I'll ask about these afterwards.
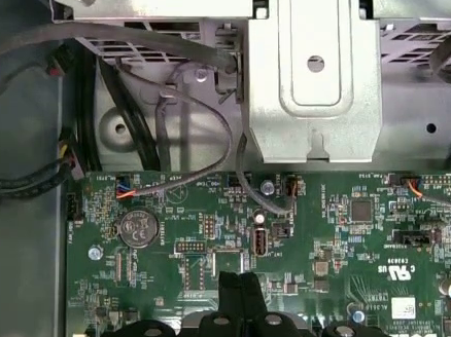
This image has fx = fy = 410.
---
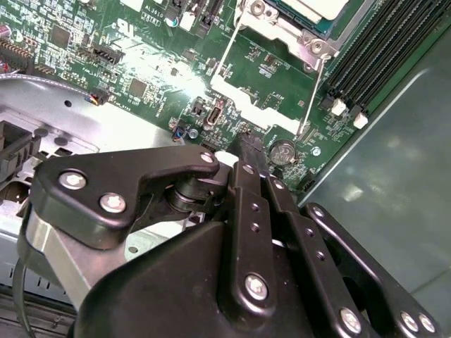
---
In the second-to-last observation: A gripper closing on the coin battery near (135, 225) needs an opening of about 2.1 cm.
